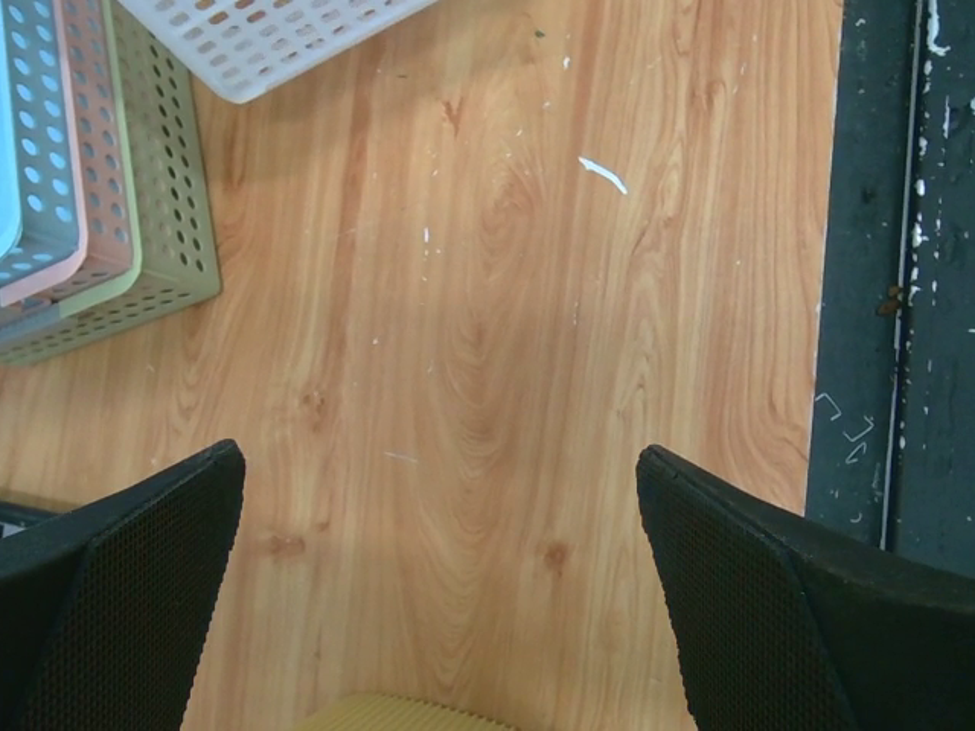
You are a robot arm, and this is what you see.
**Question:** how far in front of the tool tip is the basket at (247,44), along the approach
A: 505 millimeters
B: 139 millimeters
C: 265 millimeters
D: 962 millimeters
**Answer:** C

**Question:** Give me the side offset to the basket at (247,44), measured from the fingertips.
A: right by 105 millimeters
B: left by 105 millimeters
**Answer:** B

